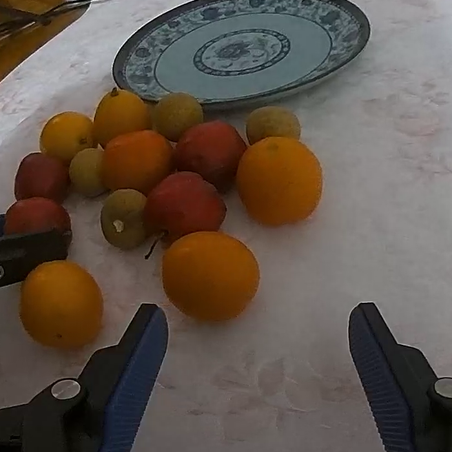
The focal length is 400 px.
Give your best guess for how wide the orange at (210, 275) is.
0.033 metres

Please estimate how far the red fruit at (185, 205) lies from the orange at (210, 275).
0.034 metres

dist the blue-patterned plate at (250, 44) to the red apple at (41, 175)?
0.166 metres

